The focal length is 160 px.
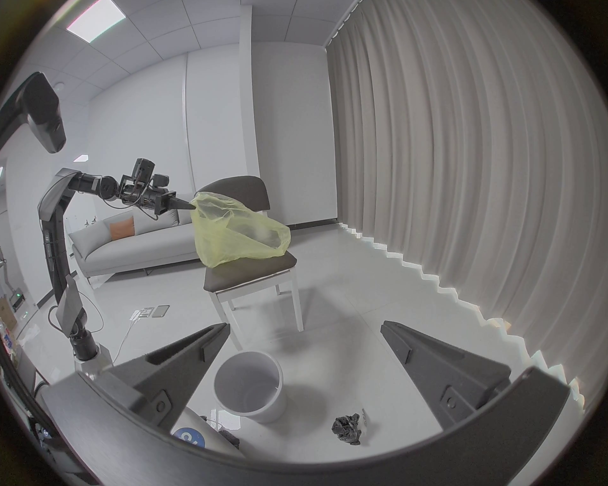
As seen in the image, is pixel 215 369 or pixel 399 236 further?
pixel 399 236

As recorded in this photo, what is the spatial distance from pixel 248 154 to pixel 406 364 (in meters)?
1.67

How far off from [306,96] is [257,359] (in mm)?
2827

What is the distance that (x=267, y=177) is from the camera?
214.8 centimetres

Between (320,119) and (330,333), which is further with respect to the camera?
(320,119)

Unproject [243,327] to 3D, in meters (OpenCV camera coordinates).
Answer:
(-0.360, 0.497, 0.881)

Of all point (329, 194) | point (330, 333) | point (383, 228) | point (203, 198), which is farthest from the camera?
point (329, 194)

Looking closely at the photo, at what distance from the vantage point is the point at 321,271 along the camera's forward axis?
1.39m

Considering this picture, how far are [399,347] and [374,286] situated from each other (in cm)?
117.6

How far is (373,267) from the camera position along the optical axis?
53.41 inches

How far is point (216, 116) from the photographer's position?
1703 millimetres

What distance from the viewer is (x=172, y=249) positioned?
142.3cm

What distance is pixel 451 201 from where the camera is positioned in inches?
33.75

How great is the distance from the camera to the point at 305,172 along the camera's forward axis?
87.84 inches

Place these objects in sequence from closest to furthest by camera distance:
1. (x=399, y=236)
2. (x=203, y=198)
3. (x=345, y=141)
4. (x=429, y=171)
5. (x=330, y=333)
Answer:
(x=203, y=198) < (x=330, y=333) < (x=429, y=171) < (x=399, y=236) < (x=345, y=141)

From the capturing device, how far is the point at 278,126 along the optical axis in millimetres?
1936

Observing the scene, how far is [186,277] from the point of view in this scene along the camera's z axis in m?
1.43

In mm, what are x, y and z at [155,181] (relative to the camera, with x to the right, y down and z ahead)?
(-369, -152, 309)

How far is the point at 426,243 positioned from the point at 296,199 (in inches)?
68.35

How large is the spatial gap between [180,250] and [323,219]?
197.4 cm

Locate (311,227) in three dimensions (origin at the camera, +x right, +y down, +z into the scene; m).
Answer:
(0.113, -0.241, 2.575)

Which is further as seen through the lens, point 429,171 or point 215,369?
point 429,171

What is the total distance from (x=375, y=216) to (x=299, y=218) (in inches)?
45.47
